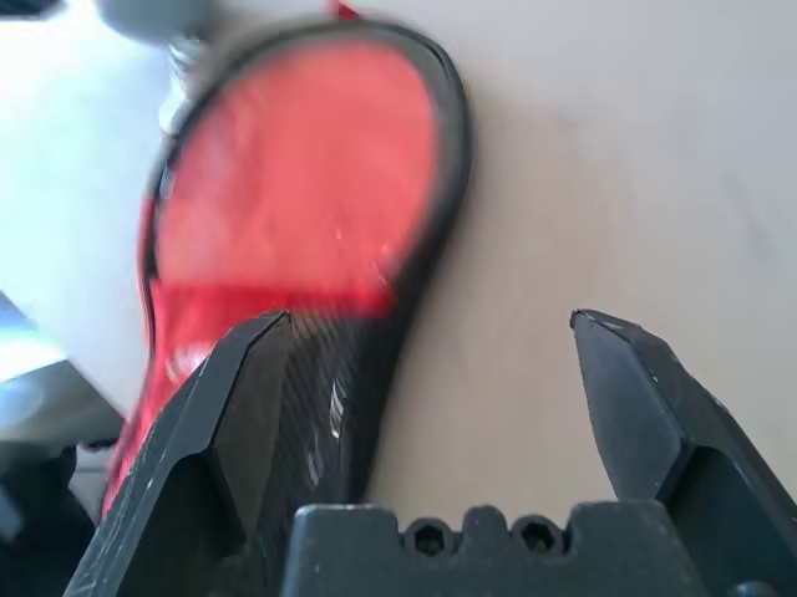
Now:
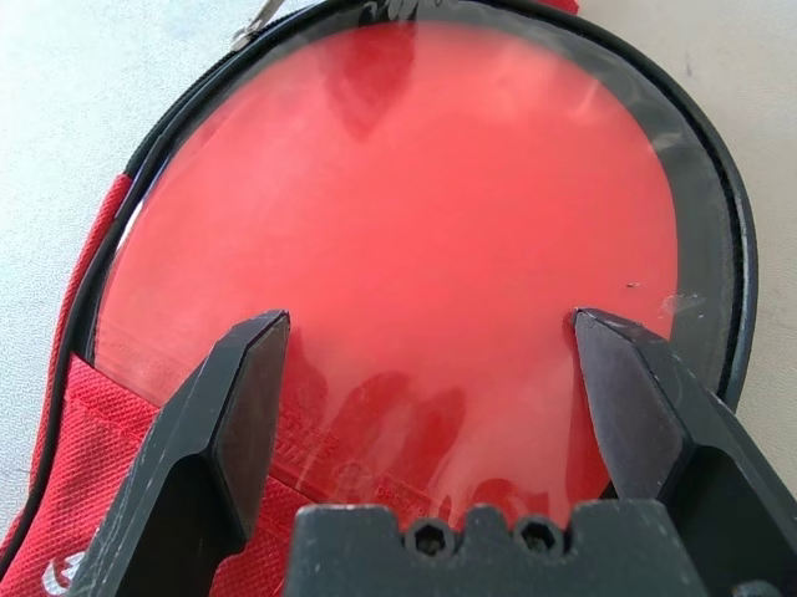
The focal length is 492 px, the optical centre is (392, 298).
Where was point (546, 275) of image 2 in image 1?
[389, 169]
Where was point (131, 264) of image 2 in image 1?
[177, 250]
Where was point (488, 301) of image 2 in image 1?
[363, 192]
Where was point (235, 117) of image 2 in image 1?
[210, 163]
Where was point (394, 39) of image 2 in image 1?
[281, 94]
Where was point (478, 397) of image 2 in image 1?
[370, 236]
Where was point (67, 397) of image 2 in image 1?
[164, 317]
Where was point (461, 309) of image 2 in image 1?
[350, 201]
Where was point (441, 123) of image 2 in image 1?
[317, 123]
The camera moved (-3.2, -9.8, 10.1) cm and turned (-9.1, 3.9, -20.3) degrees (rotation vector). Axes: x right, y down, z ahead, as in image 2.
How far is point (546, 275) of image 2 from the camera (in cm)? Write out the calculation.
Same point in image 1: (389, 169)
Lens distortion: small
Without the rotation = (389, 169) rotated by (9.1, -3.9, 20.3) degrees = (417, 84)
Disparity in y = 84 − 275 = -191 px
Pixels from centre = 84 − 298 = -214 px
Depth = (focal length × move down − pixels from centre × move ahead) / disparity = (492 × (-9.8) − (-214) × 10.1) / (-191) = (-4821.6 − (-2161.4)) / (-191) = -2660.2 / (-191) = 13.9 cm
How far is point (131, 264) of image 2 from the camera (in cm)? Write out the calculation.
Same point in image 1: (177, 250)
Lens distortion: small
Without the rotation = (177, 250) rotated by (9.1, -3.9, 20.3) degrees = (173, 84)
Disparity in y = 84 − 264 = -180 px
Pixels from centre = 84 − 298 = -214 px
Depth = (focal length × move down − pixels from centre × move ahead) / disparity = (492 × (-9.8) − (-214) × 10.1) / (-180) = (-4821.6 − (-2161.4)) / (-180) = -2660.2 / (-180) = 14.8 cm
